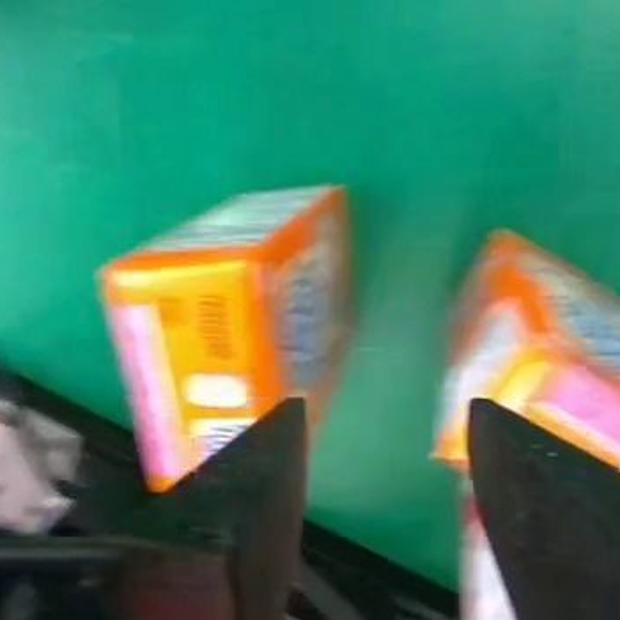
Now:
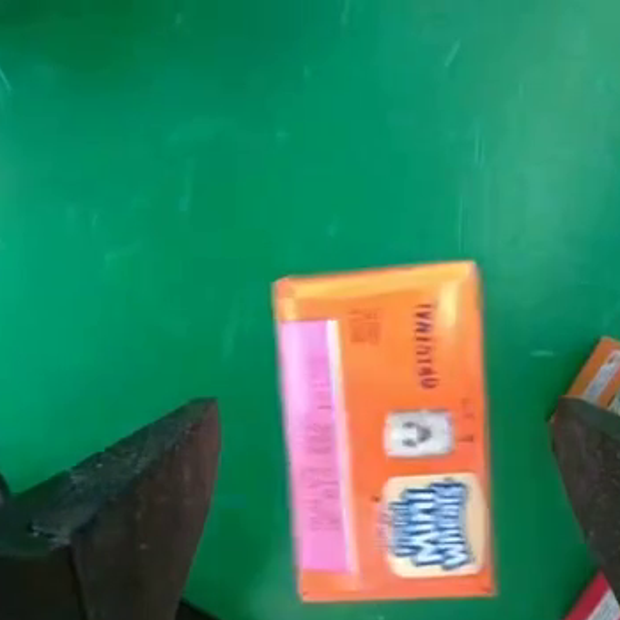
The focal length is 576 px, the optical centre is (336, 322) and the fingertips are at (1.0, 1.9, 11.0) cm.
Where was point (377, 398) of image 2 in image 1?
[185, 364]
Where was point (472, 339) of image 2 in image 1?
[252, 323]
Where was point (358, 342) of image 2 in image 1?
[169, 323]
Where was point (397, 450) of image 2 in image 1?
[201, 401]
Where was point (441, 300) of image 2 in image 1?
[227, 290]
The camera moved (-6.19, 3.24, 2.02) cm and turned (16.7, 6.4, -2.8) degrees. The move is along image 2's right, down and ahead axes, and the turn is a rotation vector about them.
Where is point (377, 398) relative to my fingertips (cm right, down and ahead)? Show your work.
Same point in image 1: (185, 364)
Lens distortion: small
Corrected for the turn = (185, 364) rotated by (-16.7, -6.4, 2.8) degrees = (94, 537)
Shift in x = 94 - 377 = -283 px
Pixels from centre = 94 - 336 = -242 px
Depth = (focal length * move right - pixels from centre * move ahead) / shift = (576 * (-6.19) - (-242) * 2.02) / (-283) = (-3565.44 - (-488.84)) / (-283) = -3076.6 / (-283) = 10.9 cm
Right of the camera = (x - centre x) * depth / focal length = (377 - 336) * 10.9 / 576 = 0.8 cm
Down from the camera = (y - centre y) * depth / focal length = (398 - 322) * 10.9 / 576 = 1.4 cm
From the fingertips = (right, down, depth) - fingertips = (0.8, 1.4, 10.9) - (1.0, 1.9, 11.0) = (-0.2, -0.5, -0.1) cm
If I closed now, would that point be between the fingertips? yes
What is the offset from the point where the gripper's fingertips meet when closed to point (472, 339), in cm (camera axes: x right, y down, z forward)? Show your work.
Same point in image 1: (252, 323)
Lens distortion: small
Corrected for the turn = (252, 323) rotated by (-16.7, -6.4, 2.8) degrees = (175, 492)
Shift in x = 175 - 472 = -297 px
Pixels from centre = 175 - 336 = -161 px
Depth = (focal length * move right - pixels from centre * move ahead) / shift = (576 * (-6.19) - (-161) * 2.02) / (-297) = (-3565.44 - (-325.22)) / (-297) = -3240.22 / (-297) = 10.9 cm
Right of the camera = (x - centre x) * depth / focal length = (472 - 336) * 10.9 / 576 = 2.6 cm
Down from the camera = (y - centre y) * depth / focal length = (339 - 322) * 10.9 / 576 = 0.3 cm
From the fingertips = (right, down, depth) - fingertips = (2.6, 0.3, 10.9) - (1.0, 1.9, 11.0) = (1.6, -1.6, -0.1) cm
If I closed now, would that point be between the fingertips? maybe
